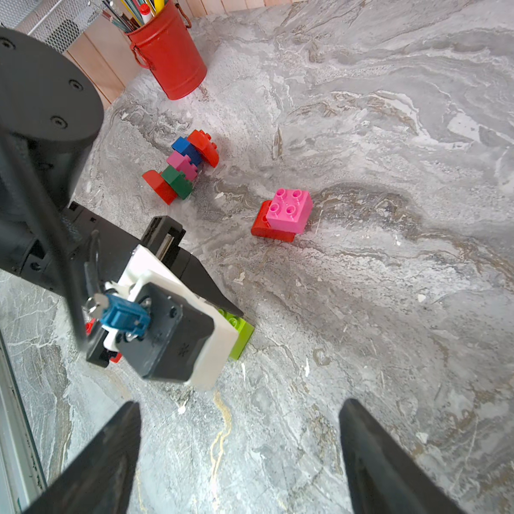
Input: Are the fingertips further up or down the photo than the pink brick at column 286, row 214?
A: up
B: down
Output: B
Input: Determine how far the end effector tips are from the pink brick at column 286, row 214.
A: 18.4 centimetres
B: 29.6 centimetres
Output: A
